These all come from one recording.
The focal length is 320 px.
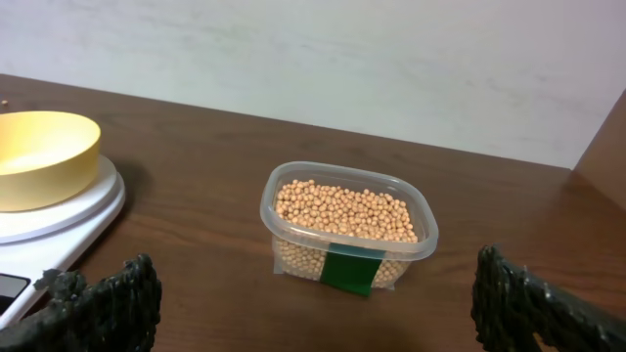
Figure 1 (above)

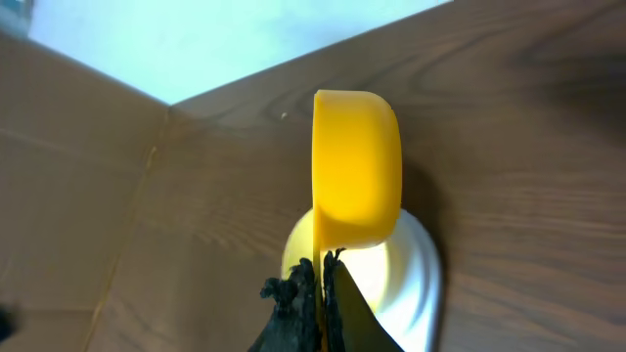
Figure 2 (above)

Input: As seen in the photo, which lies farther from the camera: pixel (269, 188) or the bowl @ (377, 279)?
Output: Pixel (269, 188) is deeper.
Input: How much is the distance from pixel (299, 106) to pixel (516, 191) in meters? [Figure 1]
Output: About 0.402 metres apart.
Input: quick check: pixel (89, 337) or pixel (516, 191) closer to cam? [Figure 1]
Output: The nearer one is pixel (89, 337).
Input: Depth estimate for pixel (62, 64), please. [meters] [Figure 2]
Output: Depth: 0.772 metres.
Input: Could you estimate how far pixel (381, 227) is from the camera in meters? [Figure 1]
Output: Roughly 0.306 metres.
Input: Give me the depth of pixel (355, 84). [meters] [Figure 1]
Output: Maybe 0.581 metres.
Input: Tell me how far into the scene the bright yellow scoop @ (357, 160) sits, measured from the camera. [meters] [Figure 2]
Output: About 0.101 metres from the camera.
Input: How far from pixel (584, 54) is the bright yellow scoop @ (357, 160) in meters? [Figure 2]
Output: About 0.296 metres, straight-line.
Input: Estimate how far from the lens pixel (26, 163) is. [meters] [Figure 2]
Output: Pixel (26, 163) sits about 0.733 metres away.
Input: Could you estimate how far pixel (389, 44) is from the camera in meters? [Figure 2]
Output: Maybe 0.426 metres.
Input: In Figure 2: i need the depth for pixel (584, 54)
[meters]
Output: Approximately 0.271 metres.
